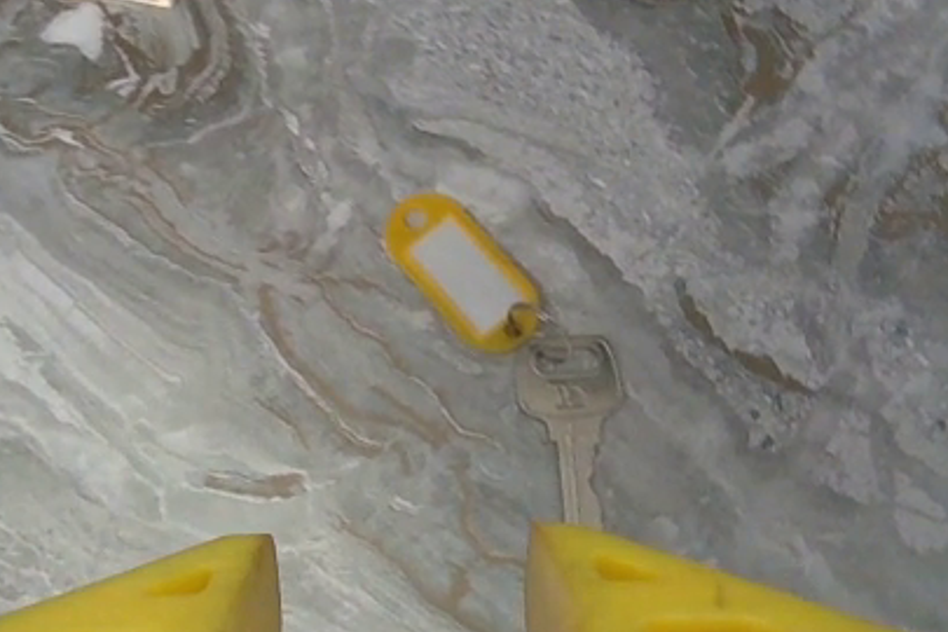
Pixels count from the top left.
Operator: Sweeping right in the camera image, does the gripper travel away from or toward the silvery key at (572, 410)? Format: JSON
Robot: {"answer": "toward"}
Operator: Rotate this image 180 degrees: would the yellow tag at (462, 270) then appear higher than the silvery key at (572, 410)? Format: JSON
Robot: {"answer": "no"}
